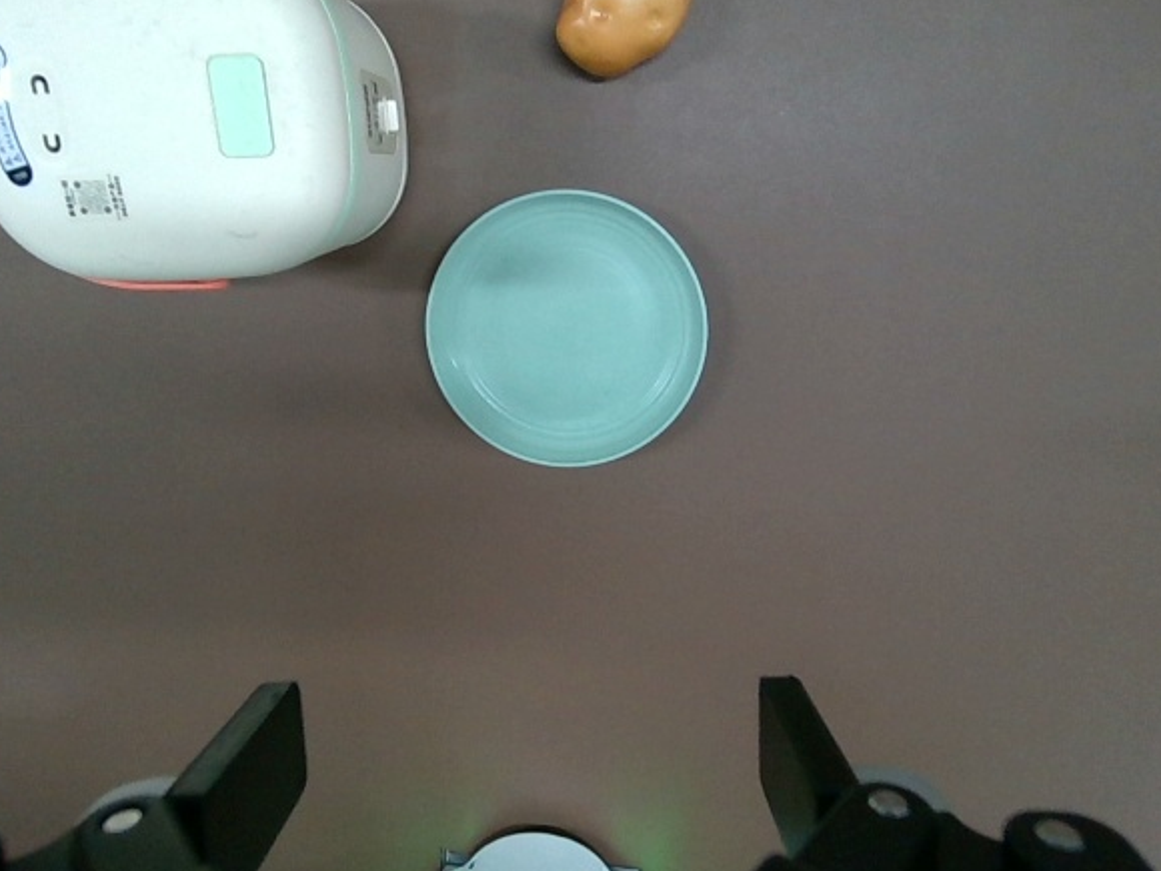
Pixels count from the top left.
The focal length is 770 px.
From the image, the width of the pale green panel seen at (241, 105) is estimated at 2.6 cm.
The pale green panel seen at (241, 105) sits 35.3 cm from the camera.
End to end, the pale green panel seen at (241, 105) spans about 4.5 cm.
